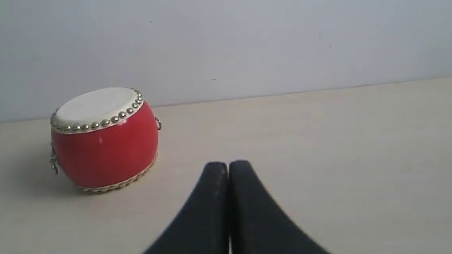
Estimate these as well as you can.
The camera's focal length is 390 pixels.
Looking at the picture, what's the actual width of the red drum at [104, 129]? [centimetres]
13.2

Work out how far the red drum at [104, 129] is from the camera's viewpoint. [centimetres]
47.4

